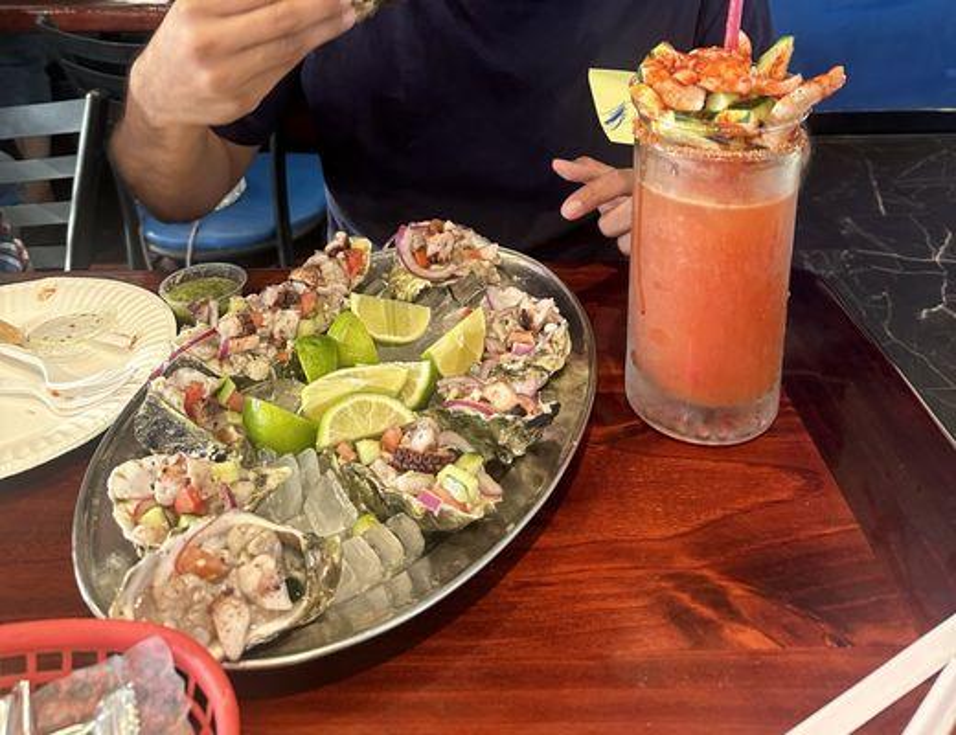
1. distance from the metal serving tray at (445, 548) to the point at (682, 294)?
approx. 8.5in
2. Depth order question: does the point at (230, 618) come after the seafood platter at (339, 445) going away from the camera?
no
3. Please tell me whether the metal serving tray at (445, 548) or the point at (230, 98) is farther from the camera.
the point at (230, 98)
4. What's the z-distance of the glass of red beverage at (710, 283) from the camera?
approx. 34.0in
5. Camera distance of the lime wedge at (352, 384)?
approx. 34.4in
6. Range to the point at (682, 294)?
approx. 34.5in
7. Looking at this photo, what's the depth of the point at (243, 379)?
approx. 35.2in
